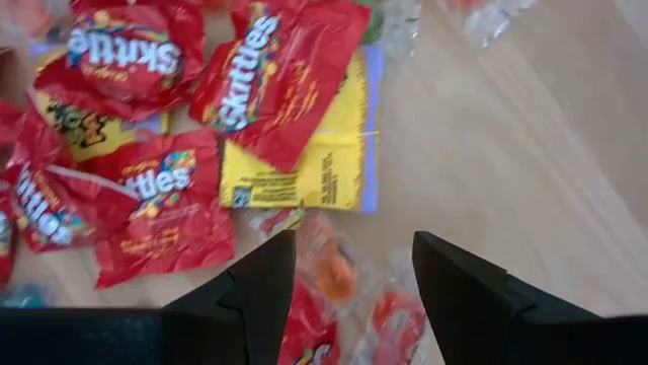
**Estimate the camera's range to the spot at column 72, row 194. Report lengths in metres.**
0.156 meters

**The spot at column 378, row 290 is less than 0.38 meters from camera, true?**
Yes

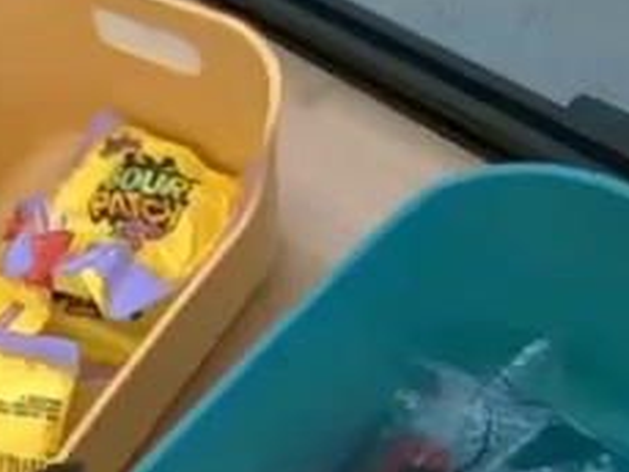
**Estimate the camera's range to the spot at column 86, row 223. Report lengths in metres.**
0.306 meters

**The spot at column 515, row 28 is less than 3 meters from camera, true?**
Yes

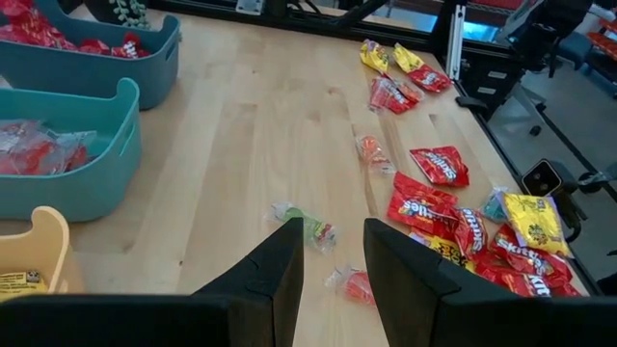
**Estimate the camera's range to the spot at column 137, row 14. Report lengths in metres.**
0.512 meters

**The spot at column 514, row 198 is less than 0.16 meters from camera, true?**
No

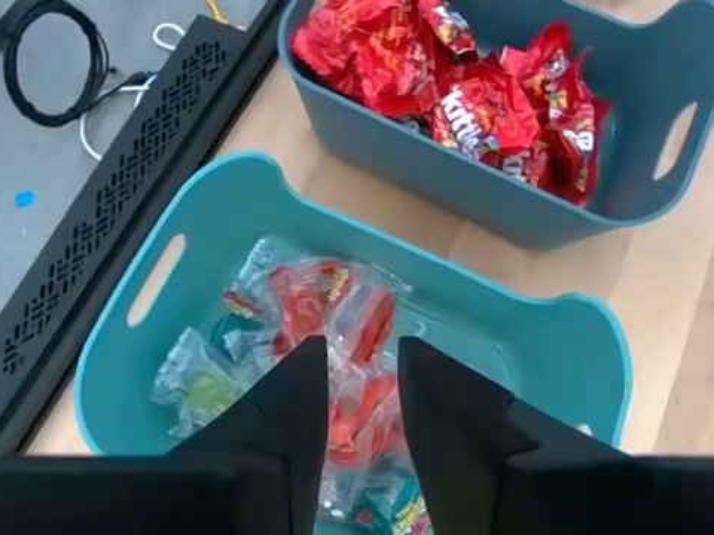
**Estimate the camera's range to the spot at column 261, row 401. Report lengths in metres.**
0.071 meters

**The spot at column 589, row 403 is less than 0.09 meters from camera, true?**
No

